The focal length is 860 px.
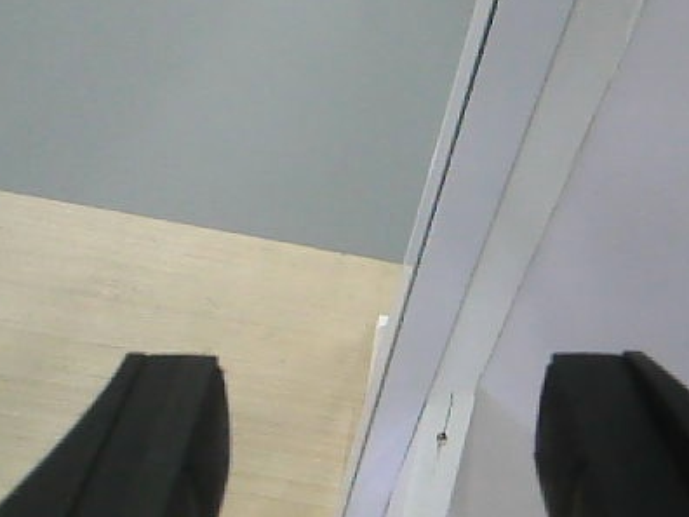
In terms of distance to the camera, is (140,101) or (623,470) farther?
(140,101)

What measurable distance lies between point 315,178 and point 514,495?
3.052 feet

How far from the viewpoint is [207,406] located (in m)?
0.105

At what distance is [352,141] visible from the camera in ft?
5.266

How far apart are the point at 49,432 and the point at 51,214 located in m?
0.370

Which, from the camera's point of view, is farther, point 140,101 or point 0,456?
point 140,101

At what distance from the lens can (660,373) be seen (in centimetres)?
10.8

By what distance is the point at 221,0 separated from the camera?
1.836 meters

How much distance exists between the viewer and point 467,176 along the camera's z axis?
1.417 ft

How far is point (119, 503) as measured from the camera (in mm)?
88

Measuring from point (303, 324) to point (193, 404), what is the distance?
3.952 ft

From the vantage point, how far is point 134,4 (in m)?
1.792

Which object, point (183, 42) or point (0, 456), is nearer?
point (0, 456)

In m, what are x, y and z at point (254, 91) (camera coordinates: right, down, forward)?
(-0.173, -0.324, 1.662)

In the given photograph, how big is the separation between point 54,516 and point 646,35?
13.70 inches

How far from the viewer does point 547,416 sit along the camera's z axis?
114 mm

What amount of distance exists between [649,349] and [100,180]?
1137 millimetres

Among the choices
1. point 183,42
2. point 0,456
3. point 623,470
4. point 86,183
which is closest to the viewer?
point 623,470

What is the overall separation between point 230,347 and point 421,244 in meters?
0.822

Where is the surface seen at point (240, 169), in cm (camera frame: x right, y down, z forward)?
(-18.2, -15.8, 152.6)

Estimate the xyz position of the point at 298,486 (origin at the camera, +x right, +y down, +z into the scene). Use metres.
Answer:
(-0.058, 0.290, 1.148)

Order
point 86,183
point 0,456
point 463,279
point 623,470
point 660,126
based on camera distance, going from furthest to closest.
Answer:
point 86,183
point 0,456
point 463,279
point 660,126
point 623,470

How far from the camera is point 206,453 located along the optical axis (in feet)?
0.344
